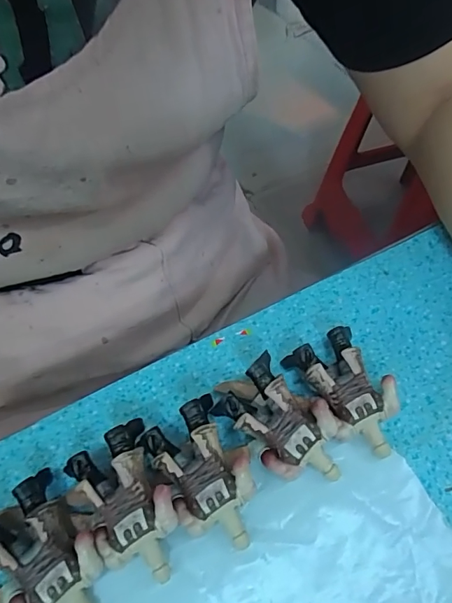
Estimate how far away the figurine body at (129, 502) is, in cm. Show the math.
Endpoints: (105, 433), (164, 582)
True span ≈ 6.6 cm
Span in pixels = √((164 − 105)² + (582 − 433)²) = 160 px
Focal length ≈ 460 px
Depth = focal length × true span / span in pixels = 460 × 6.6 / 160 = 19.0 cm
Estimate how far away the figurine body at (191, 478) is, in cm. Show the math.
Endpoints: (180, 410), (248, 545)
True span ≈ 6.4 cm
Span in pixels = √((248 − 180)² + (545 − 410)²) = 151 px
Depth = focal length × true span / span in pixels = 460 × 6.4 / 151 = 19.5 cm
